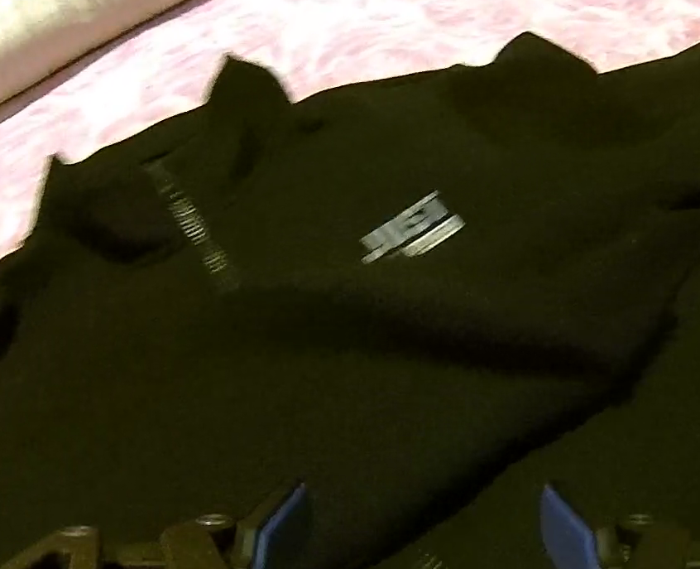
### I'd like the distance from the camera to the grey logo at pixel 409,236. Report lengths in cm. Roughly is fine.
About 33 cm

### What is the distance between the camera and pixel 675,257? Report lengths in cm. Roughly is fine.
About 29 cm

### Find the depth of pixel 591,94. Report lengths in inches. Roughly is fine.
About 15 in

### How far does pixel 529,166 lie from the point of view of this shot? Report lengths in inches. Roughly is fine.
About 14 in

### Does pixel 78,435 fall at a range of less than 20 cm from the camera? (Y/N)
N

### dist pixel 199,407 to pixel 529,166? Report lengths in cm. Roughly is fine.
About 22 cm

